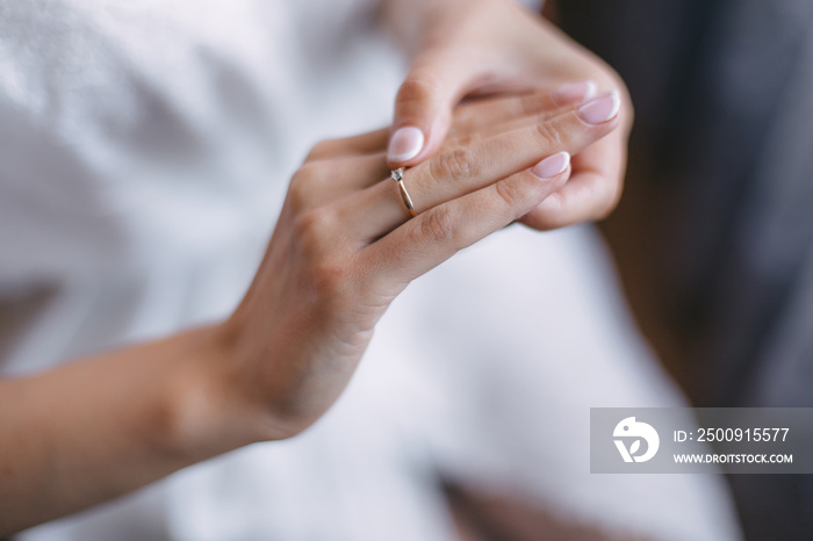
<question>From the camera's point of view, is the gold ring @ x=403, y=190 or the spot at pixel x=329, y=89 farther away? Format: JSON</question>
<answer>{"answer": "spot at pixel x=329, y=89"}</answer>
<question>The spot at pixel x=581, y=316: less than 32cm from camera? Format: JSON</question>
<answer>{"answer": false}</answer>
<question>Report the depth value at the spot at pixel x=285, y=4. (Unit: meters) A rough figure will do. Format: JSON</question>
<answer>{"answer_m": 0.38}</answer>
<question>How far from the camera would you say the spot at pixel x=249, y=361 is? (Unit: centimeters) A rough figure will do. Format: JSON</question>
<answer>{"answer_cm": 32}</answer>
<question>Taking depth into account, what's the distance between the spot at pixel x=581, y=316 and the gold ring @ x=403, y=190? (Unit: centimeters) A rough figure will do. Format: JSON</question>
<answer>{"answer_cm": 18}</answer>
